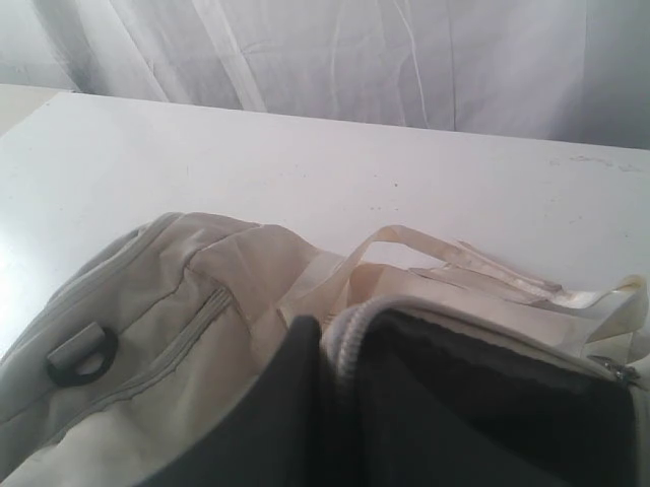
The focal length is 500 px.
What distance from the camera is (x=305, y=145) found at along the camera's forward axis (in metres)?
0.752

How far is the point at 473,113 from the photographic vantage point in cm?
73.8

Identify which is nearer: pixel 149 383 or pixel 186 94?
pixel 149 383

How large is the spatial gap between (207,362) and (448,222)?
310 millimetres

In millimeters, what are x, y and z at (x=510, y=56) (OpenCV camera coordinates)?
(240, -213, 650)

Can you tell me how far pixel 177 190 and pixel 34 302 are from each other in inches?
9.20

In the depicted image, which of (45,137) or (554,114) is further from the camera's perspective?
(45,137)

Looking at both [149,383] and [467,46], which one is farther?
[467,46]

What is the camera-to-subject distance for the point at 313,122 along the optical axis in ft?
2.607

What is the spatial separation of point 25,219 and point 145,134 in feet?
0.771

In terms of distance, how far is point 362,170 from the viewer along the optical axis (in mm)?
678

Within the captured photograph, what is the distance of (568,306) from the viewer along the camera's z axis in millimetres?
445

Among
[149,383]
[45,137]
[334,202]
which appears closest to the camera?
[149,383]

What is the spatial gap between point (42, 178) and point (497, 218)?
0.727 metres

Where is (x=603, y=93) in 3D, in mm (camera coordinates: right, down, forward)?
(346, -159, 627)

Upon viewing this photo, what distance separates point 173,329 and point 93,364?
6.4 cm

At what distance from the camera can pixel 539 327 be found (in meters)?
0.445

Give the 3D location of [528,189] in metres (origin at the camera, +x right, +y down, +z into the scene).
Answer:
(0.238, -0.038, 0.586)

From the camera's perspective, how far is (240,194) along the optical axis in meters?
0.697

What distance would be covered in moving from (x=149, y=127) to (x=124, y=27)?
0.237m

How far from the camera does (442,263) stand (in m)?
0.534

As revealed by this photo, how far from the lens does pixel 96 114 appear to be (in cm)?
98.0

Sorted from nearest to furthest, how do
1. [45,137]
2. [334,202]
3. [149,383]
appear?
[149,383]
[334,202]
[45,137]
